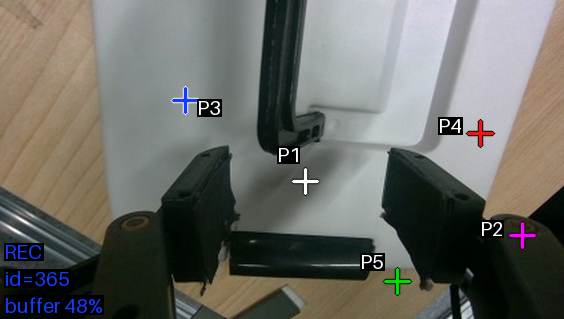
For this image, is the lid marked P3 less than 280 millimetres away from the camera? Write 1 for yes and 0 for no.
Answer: 1
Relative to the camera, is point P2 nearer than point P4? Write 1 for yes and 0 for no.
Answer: 1
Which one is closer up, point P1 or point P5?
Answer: point P1
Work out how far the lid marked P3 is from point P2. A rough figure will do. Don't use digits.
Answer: one hundred thirteen millimetres
